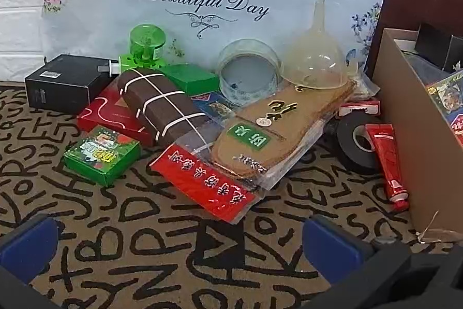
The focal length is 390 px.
<question>Where in the image can you see the black tape roll?</question>
<answer>(x=358, y=142)</answer>
<question>Point to a brown checked pouch.</question>
<answer>(x=162, y=105)</answer>
<question>How far into the scene is the packaged insole located at (x=275, y=131), counting from the camera? In inches, please.</question>
<answer>15.1 in.</answer>
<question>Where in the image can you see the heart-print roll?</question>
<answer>Heart-print roll not found.</answer>
<question>Please tell me the depth of the red tube as seen from the camera. In inches, please.</question>
<answer>14.9 in.</answer>
